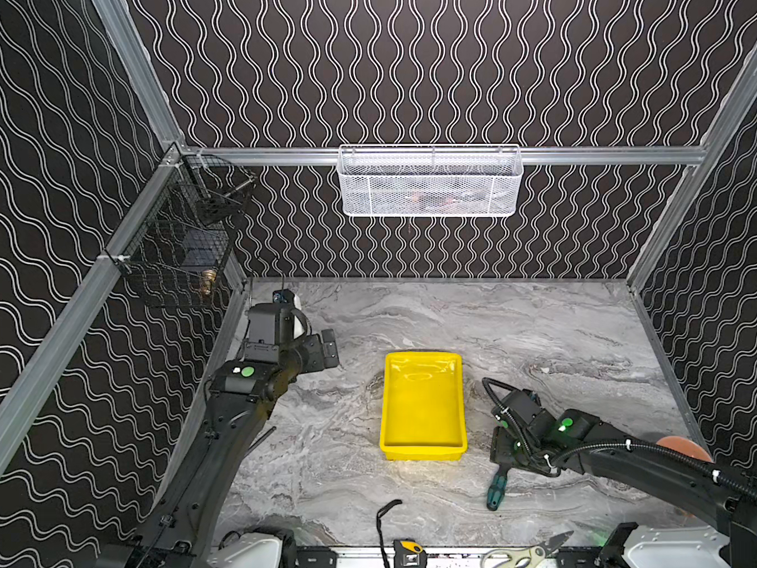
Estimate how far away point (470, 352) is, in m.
1.073
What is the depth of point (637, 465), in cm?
51.9
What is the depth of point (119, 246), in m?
0.736
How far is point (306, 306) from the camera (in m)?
1.170
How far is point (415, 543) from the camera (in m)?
0.773
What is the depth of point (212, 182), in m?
1.015
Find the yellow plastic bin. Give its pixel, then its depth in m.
(423, 412), 0.971 m
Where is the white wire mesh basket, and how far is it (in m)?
(412, 173), 0.606 m
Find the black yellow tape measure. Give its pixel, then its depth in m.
(410, 557), 0.748 m
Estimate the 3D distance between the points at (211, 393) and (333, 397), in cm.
48.3
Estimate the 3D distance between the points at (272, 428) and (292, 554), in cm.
31.9
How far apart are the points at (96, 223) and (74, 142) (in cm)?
12.8
